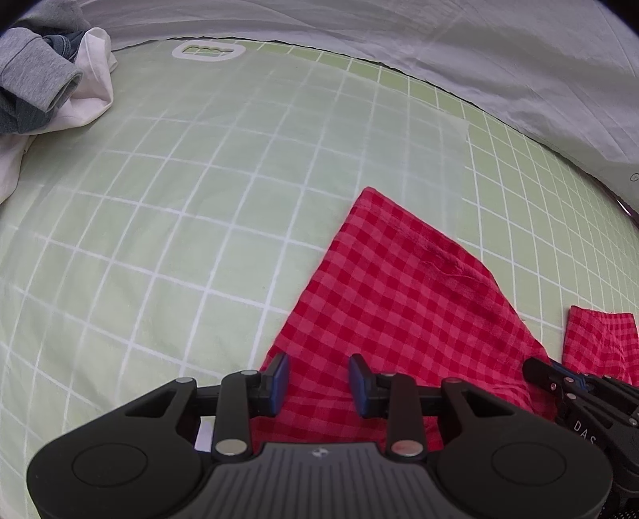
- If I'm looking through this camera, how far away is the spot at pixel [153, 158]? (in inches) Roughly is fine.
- Roughly 8 in from the viewpoint.
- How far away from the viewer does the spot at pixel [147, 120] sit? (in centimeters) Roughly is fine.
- 21 cm or so.
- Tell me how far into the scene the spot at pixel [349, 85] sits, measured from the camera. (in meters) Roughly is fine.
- Its depth is about 0.27 m.
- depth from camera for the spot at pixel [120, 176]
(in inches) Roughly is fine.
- Approximately 7 in.
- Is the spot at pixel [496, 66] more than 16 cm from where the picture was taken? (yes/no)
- Yes.
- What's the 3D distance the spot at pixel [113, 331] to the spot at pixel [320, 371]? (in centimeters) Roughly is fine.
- Looks like 13 cm.
